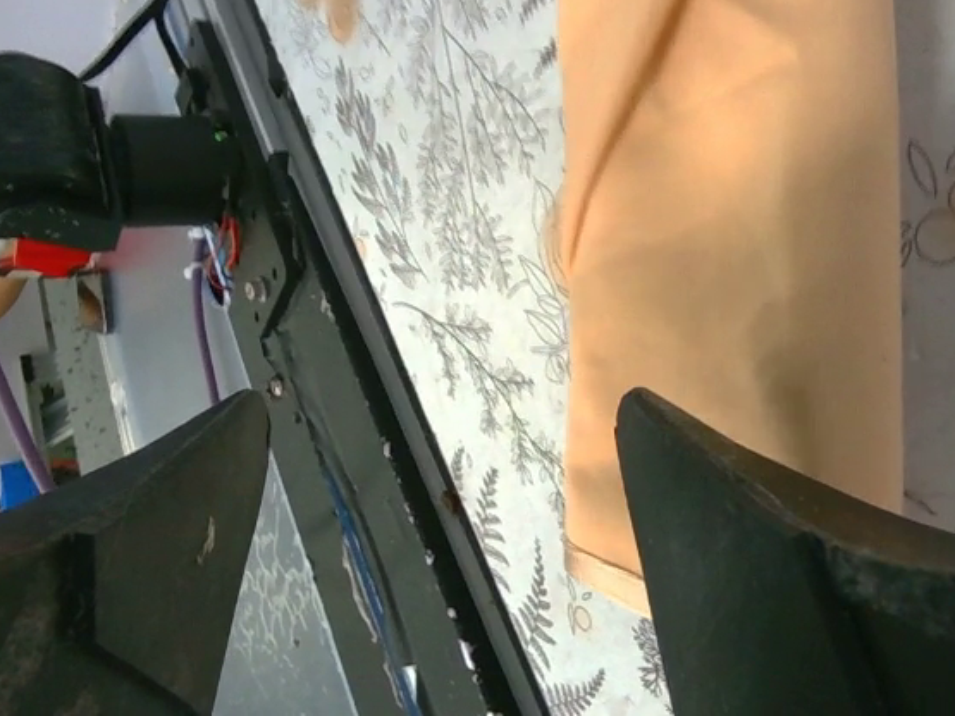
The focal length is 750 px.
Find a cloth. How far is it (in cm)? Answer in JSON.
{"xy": [730, 191], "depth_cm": 15.3}
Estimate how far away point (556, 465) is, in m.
0.23
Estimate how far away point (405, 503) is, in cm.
31.5
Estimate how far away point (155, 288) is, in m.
0.64
